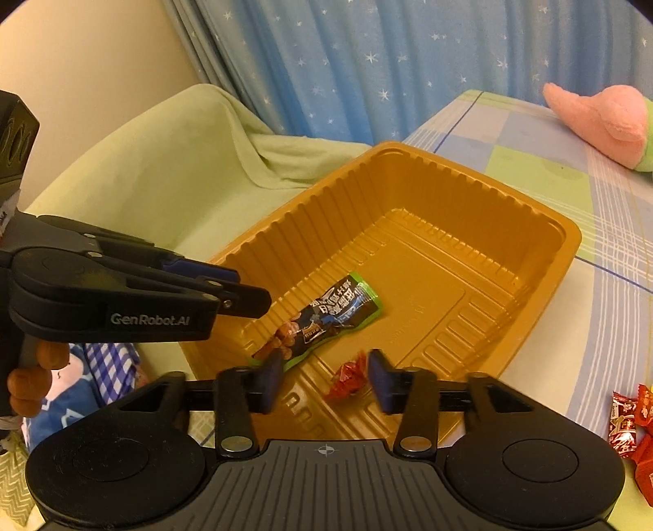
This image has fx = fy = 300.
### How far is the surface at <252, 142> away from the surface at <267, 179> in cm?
16cm

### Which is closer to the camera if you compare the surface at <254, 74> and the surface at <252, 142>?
the surface at <254, 74>

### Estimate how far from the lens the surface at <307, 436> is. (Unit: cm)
20cm

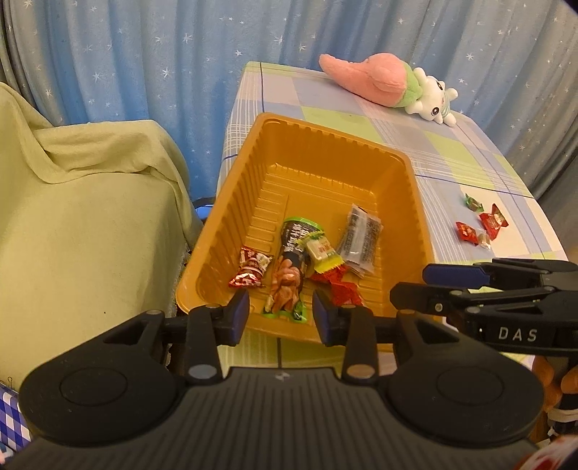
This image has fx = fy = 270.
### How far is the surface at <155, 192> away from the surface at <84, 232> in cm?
25cm

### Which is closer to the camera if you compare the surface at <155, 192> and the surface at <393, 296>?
the surface at <393, 296>

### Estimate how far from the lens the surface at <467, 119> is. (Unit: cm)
72cm

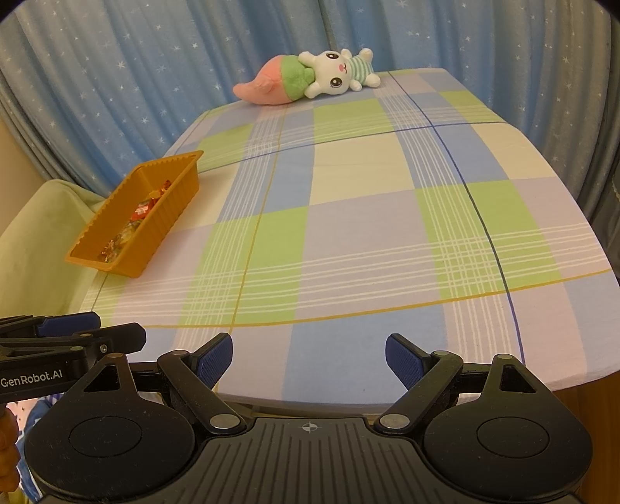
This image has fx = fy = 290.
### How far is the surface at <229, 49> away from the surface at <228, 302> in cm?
85cm

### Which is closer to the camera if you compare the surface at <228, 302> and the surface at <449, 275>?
the surface at <449, 275>

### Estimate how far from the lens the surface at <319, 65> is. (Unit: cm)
57cm

